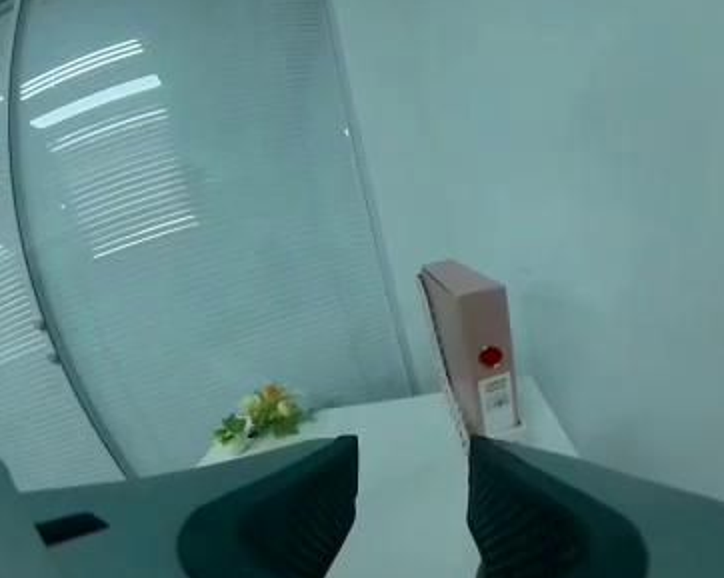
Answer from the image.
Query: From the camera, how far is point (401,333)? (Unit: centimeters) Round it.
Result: 103 cm.
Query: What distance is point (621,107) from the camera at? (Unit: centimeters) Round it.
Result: 35 cm.
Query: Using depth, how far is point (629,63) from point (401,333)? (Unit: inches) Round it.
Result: 37 in.
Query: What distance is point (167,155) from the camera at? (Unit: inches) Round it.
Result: 31 in.
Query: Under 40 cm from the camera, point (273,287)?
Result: Nope.
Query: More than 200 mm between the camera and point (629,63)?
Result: Yep.
